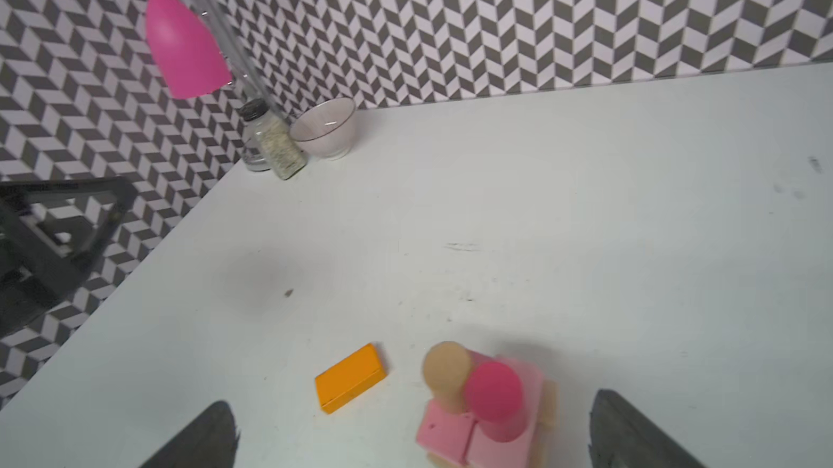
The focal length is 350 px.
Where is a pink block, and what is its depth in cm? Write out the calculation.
Location: (444, 434)
Edge pixels: (421, 423), (469, 441)
Apparent span = √((469 − 421)² + (441 − 423)²) = 51 px
Actual span ≈ 2.8 cm
Distance from the camera = focal length × actual span ÷ apparent span = 350 × 2.8 ÷ 51 = 19.2 cm
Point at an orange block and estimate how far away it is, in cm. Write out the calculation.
Location: (358, 371)
Edge pixels: (318, 398), (379, 359)
Apparent span = √((379 − 318)² + (398 − 359)²) = 72 px
Actual span ≈ 5.8 cm
Distance from the camera = focal length × actual span ÷ apparent span = 350 × 5.8 ÷ 72 = 28.2 cm
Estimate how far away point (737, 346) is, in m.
0.239
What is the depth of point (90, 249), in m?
0.223
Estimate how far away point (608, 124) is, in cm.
42.7
